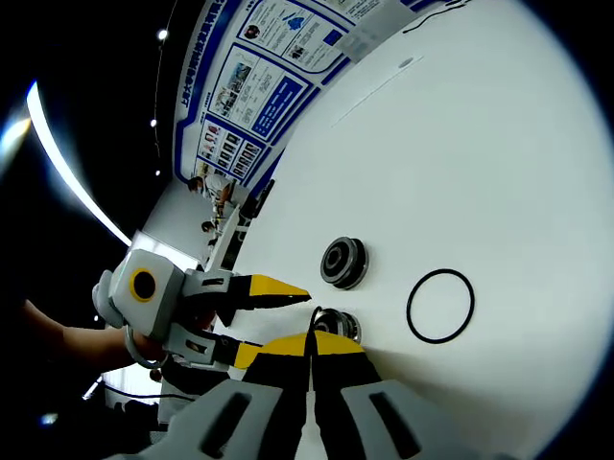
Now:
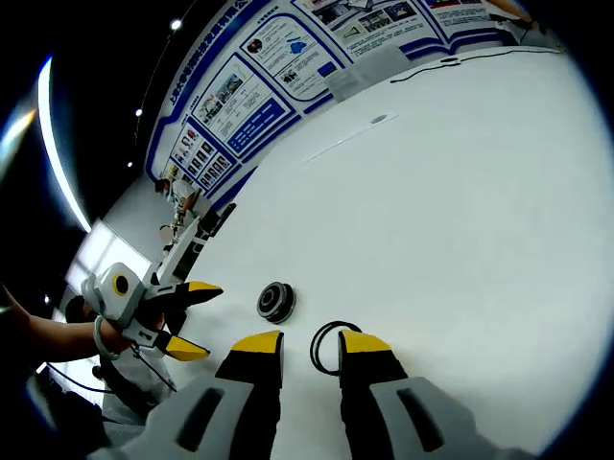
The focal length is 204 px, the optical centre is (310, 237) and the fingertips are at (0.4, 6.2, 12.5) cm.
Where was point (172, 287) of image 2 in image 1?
[223, 280]
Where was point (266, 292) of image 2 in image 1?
[330, 251]
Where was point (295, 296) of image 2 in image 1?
[368, 252]
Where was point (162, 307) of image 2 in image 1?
[213, 305]
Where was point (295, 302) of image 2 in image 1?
[367, 259]
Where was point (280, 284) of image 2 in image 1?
[348, 239]
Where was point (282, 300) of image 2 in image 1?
[353, 258]
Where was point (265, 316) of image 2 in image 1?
[332, 282]
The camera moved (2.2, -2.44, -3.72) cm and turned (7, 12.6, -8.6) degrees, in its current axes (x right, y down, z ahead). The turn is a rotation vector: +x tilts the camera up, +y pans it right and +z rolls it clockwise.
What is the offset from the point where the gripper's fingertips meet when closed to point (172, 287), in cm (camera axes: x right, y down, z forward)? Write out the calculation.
In image 1: (223, 280)
Lens distortion: too large to triangulate
Depth by eye ≈ 23.3 cm
Right of the camera ≈ -19.5 cm
Down from the camera ≈ 7.0 cm
From the fingertips = (right, down, depth) − fingertips = (-19.5, 7.0, 23.3) − (0.4, 6.2, 12.5) = (-19.9, 0.8, 10.8) cm
Would closing now pinch that exact spot? no
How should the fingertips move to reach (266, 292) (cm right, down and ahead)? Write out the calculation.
In image 1: (330, 251)
Lens distortion: too large to triangulate
Depth by eye ≈ 20.7 cm
Right of the camera ≈ -4.7 cm
Down from the camera ≈ 5.9 cm
From the fingertips = (right, down, depth) − fingertips = (-4.7, 5.9, 20.7) − (0.4, 6.2, 12.5) = (-5.1, -0.3, 8.2) cm
Would closing now pinch that exact spot? no
